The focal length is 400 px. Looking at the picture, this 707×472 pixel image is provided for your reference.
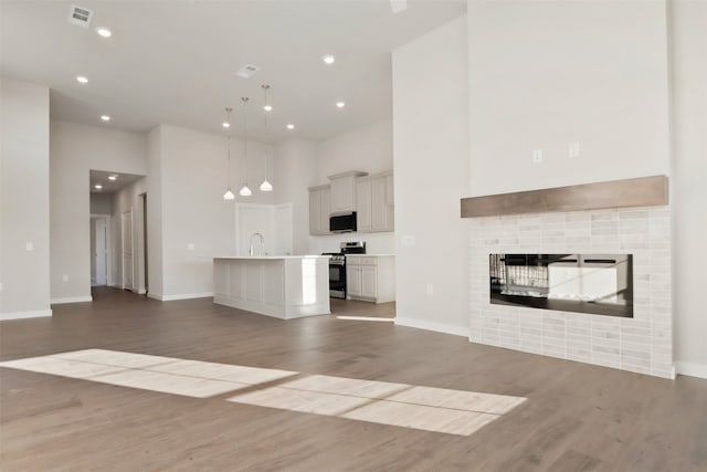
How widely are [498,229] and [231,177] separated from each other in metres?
6.70

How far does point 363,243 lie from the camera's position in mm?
8195

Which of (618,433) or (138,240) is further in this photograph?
(138,240)

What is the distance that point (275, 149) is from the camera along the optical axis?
383 inches

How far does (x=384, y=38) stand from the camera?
4906 millimetres

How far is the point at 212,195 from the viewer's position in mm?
8727

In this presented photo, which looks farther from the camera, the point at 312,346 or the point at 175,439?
the point at 312,346

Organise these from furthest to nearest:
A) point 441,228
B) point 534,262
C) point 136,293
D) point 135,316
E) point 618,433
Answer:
point 136,293
point 135,316
point 441,228
point 534,262
point 618,433

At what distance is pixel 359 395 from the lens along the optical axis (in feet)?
8.66

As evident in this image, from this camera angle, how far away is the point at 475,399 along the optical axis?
2533 mm

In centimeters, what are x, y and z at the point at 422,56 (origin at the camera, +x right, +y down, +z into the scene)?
(85, -219, 488)

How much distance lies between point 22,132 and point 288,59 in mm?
4325

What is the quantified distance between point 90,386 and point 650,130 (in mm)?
4603

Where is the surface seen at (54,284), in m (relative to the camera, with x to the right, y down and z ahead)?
(-5.91, 0.96, 7.88)

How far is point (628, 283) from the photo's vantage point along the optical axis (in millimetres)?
3154

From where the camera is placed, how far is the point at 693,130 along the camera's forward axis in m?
3.04

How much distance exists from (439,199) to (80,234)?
24.7 feet

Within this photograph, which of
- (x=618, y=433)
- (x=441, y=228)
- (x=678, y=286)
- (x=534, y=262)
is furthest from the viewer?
(x=441, y=228)

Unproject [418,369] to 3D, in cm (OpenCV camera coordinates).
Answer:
(52, 107, 318)

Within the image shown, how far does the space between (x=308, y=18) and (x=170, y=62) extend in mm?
2246

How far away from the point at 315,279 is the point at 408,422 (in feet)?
12.5

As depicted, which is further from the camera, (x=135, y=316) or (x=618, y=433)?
(x=135, y=316)

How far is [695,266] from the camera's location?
3.01 m
